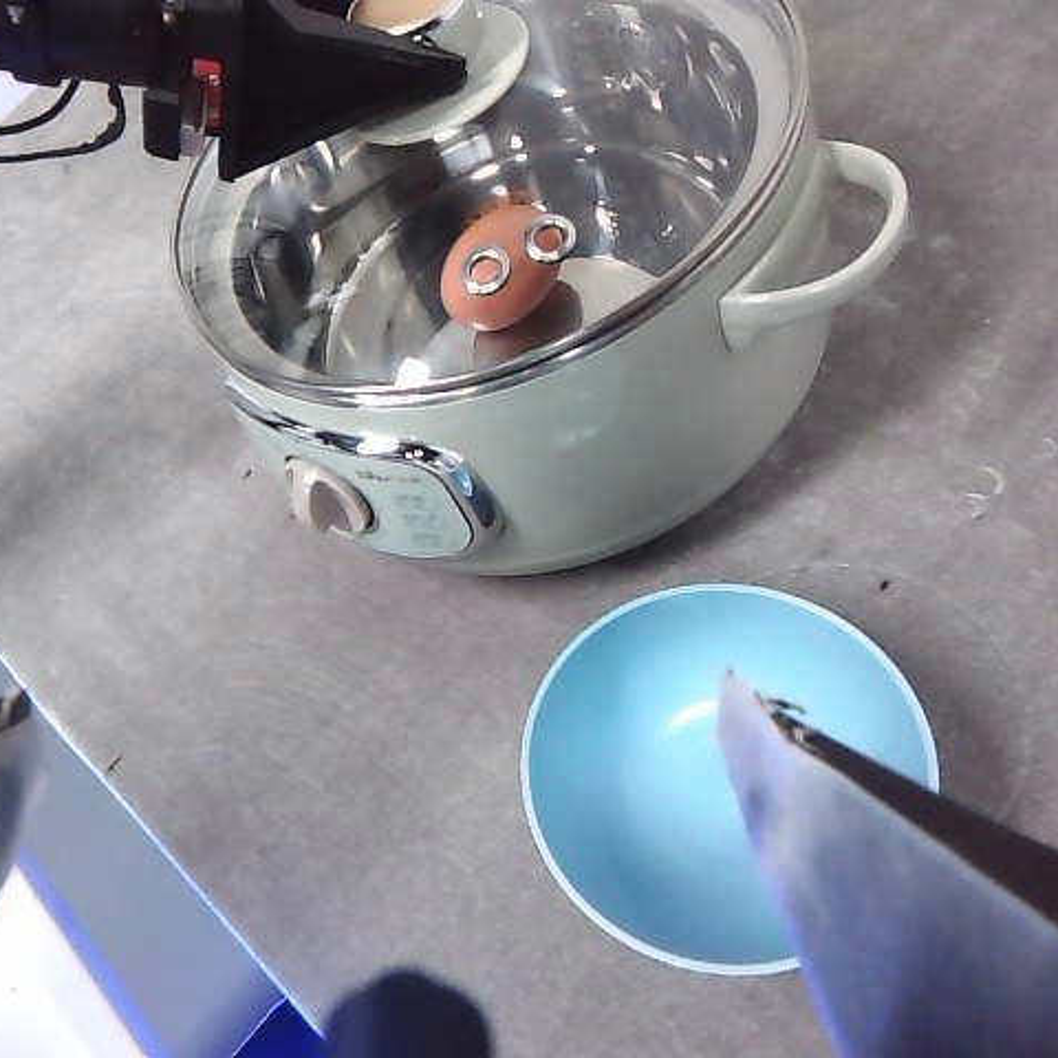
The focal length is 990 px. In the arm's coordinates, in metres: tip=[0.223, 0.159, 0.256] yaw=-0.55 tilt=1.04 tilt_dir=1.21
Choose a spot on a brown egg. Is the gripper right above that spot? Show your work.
Brown egg: at (501, 263)
Where the gripper would land: (621, 1041)
Error right in the image ≈ 0.009 m (measured in the arm's xy plane; from this camera angle, the point appears left of the landing spot)
Error up in the image ≈ 0.196 m
Image right, in the arm's axes = (cos(yaw), sin(yaw)) = (cos(-0.55), sin(-0.55)) = (0.853, -0.523)
Image up, in the arm's axes = (-sin(yaw), cos(yaw)) = (0.523, 0.853)
Move = error right × image right + error up × image up = 0.009 × (0.853, -0.523) + 0.196 × (0.523, 0.853) = (0.110, 0.162) m
Target = tip + move = (0.223, 0.159) + (0.110, 0.162) = (0.333, 0.321) m
Length of the move = √(0.110² + 0.162²) = 0.196 m
Lined up (within 0.02 m)? 0.196 ≥ 0.02, so no
